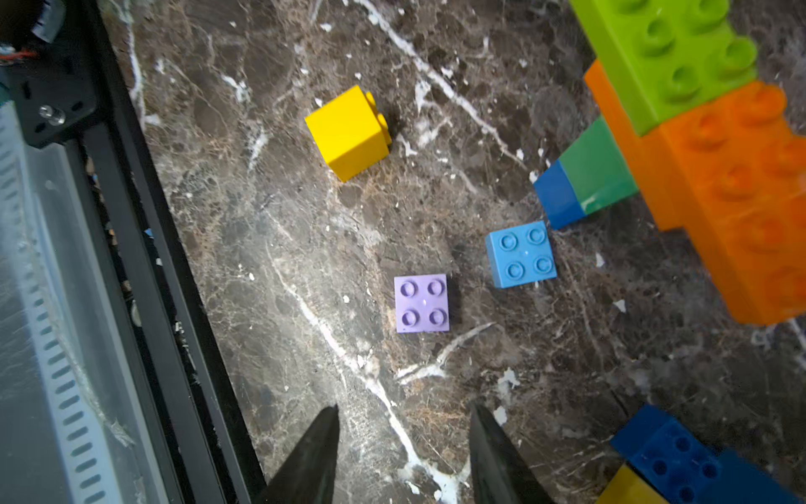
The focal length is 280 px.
The arm sets a ruler down so it separates the dark-blue brick located at x=671, y=458 from the yellow brick located at x=349, y=132. Which side of the ruler is the yellow brick located at x=349, y=132 on in the image, left or right?
Answer: left
To help someone find the lilac brick located at x=422, y=303, should I tell them to look right of the dark-blue brick located at x=671, y=458 in the image?
Answer: no
If you numbered the yellow brick located at x=349, y=132 and the light-blue brick located at x=521, y=254 from right to left, which would get number 1: the yellow brick located at x=349, y=132 or the light-blue brick located at x=521, y=254?
Answer: the light-blue brick
